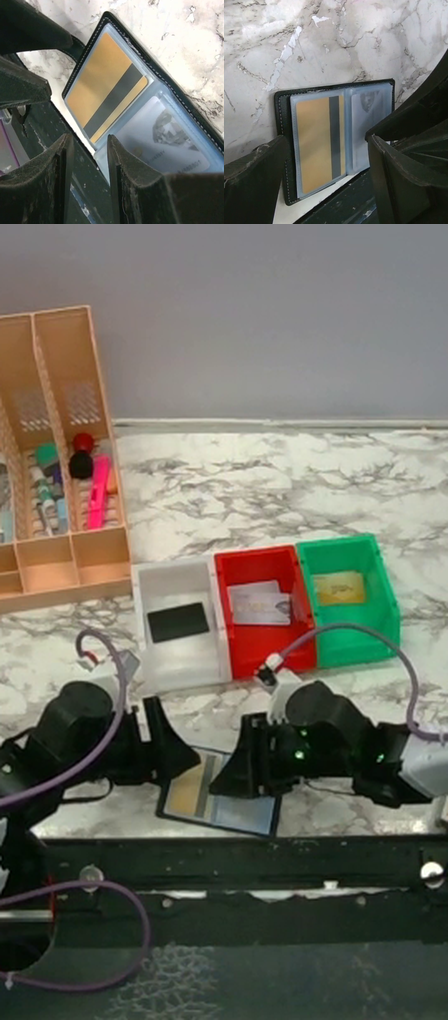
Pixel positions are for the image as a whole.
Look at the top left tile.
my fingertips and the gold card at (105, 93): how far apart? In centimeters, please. Approximately 4 cm
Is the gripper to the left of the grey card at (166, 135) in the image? Yes
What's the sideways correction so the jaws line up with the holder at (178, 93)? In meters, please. Right by 0.06 m
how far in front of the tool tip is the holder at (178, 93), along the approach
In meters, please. Approximately 0.01 m
